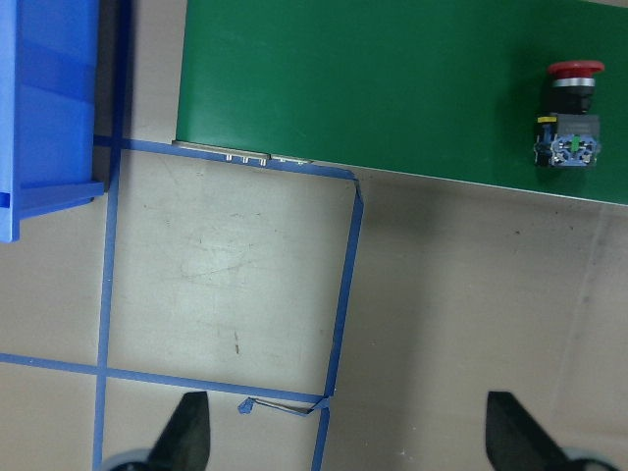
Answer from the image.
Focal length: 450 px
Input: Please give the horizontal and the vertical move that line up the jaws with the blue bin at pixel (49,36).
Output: Needs 215 millimetres left and 187 millimetres up to point at the blue bin.
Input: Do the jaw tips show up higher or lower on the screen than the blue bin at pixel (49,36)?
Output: In the shot, the jaw tips appear lower than the blue bin at pixel (49,36).
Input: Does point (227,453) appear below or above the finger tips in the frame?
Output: Point (227,453) appears below the finger tips in the frame.
